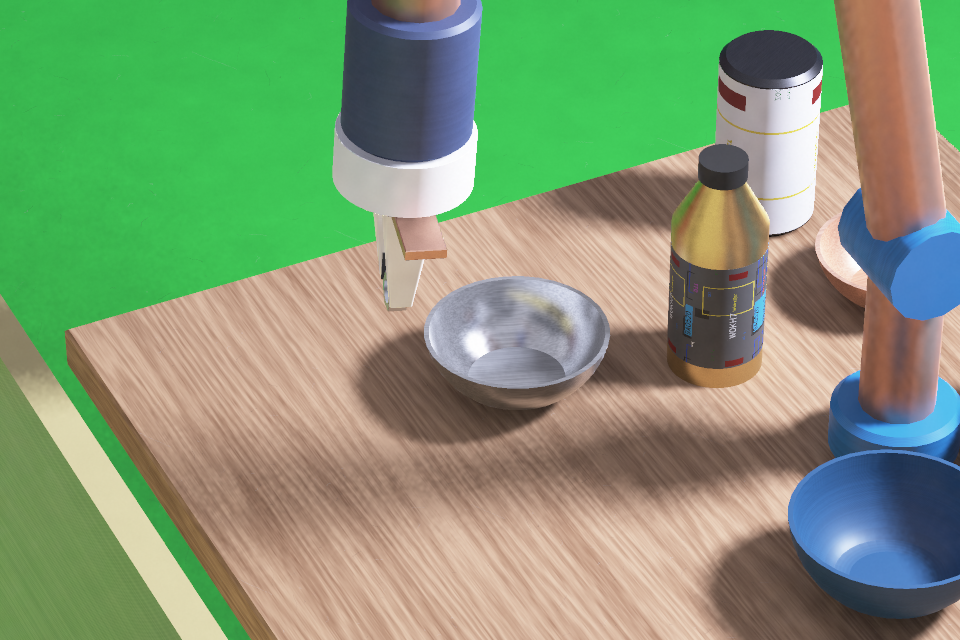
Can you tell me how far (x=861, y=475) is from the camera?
7.006ft

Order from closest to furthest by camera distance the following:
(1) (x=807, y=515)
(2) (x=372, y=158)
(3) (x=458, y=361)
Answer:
(2) (x=372, y=158) → (1) (x=807, y=515) → (3) (x=458, y=361)

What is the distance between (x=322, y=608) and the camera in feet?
6.885

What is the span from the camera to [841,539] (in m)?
2.131

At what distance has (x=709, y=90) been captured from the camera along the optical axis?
412.9 cm

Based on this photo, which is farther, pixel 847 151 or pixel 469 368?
pixel 847 151

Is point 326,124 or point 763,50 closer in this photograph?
point 763,50

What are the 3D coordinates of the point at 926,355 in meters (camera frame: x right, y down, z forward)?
(0.261, 0.021, 2.150)

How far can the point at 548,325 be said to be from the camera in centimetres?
228.7

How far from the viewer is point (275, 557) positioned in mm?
2134

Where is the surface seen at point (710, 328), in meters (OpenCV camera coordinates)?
(0.140, 0.005, 2.234)

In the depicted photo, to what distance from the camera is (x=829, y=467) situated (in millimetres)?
2123

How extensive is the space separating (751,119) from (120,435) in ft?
1.463

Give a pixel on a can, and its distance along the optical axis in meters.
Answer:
[773,119], 2.328 meters

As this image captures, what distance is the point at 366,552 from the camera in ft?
7.014

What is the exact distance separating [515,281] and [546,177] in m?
1.713

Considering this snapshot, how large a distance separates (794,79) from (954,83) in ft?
6.094

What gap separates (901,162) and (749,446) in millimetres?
240
